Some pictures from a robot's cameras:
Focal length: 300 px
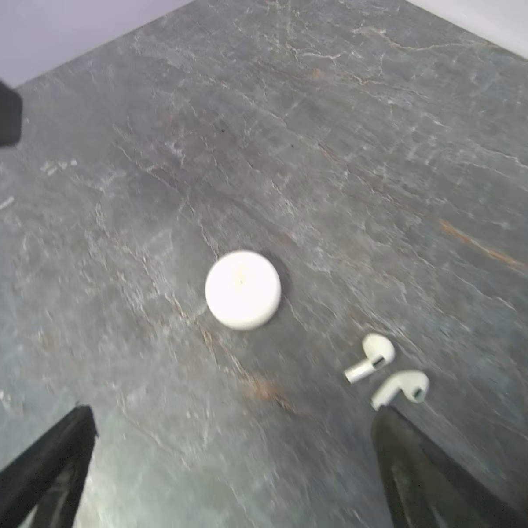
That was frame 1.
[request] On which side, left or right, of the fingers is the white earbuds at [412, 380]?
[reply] right
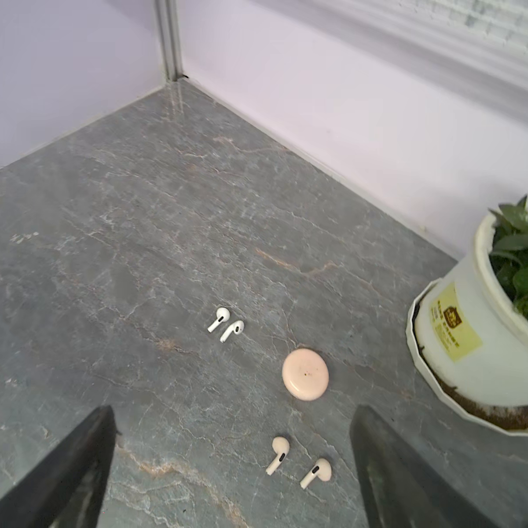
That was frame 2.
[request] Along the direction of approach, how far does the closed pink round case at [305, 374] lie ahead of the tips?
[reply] 16.5 centimetres
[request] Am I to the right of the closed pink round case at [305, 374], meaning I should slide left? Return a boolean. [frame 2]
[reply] false
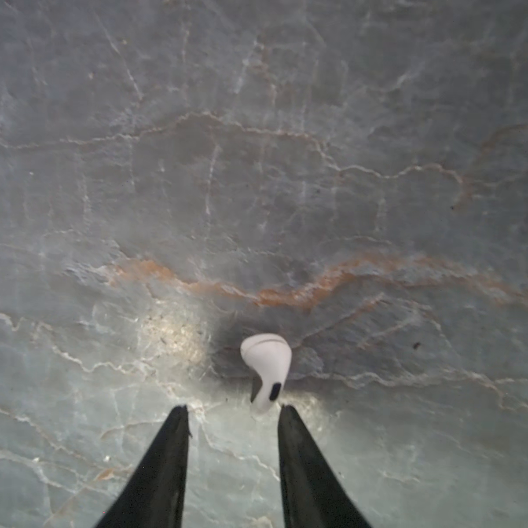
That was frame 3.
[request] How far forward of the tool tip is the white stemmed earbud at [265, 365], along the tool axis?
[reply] 1.7 centimetres
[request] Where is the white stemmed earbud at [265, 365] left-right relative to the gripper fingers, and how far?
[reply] right by 1.3 centimetres
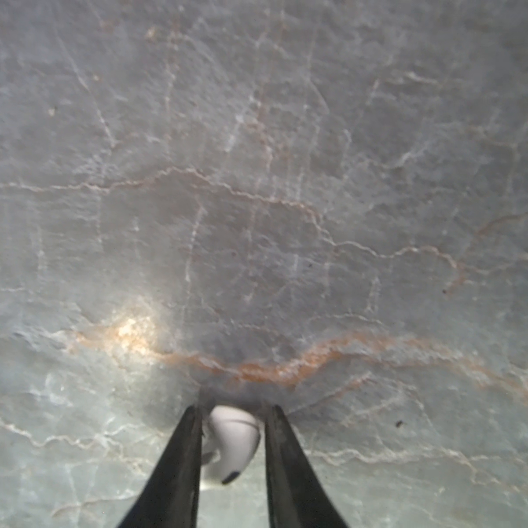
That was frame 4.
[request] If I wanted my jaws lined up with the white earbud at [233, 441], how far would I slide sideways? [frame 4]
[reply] right by 0.1 centimetres
